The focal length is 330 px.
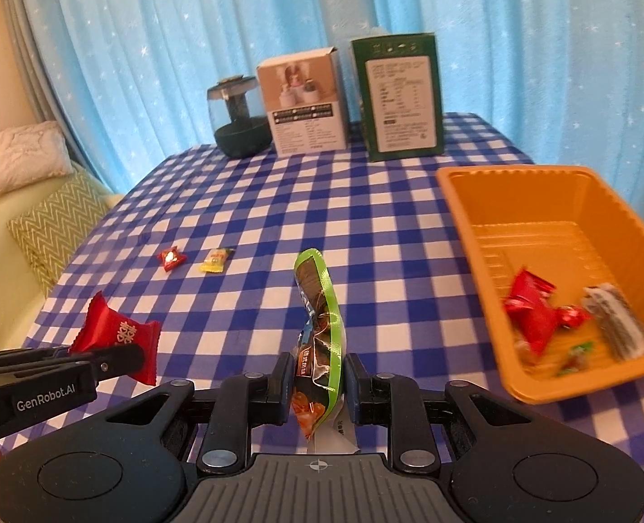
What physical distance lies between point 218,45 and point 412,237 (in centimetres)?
82.1

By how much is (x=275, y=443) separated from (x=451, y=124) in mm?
664

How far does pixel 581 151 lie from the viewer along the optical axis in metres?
0.643

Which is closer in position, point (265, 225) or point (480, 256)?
point (480, 256)

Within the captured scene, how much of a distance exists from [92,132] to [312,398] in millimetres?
1565

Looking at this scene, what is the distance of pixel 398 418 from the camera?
7.0 cm

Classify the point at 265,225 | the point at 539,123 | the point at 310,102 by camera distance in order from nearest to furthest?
the point at 265,225 → the point at 310,102 → the point at 539,123

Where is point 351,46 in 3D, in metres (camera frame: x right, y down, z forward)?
(0.043, -0.311, 0.415)

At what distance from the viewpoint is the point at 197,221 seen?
0.482 m

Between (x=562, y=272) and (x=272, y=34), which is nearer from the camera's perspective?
(x=562, y=272)

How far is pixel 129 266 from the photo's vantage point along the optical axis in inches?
17.16

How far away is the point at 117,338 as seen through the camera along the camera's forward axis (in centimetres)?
18.0

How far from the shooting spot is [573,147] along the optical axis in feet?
2.140

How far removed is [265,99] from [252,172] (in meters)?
0.140

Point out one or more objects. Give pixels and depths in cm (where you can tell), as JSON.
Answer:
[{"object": "green-edged snack pouch", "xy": [319, 310], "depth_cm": 14.4}, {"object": "orange tray", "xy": [468, 202]}]

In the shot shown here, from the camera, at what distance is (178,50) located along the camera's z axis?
830mm

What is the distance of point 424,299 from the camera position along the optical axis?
0.980 feet

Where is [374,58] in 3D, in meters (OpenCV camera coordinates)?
(0.076, -0.297, 0.424)
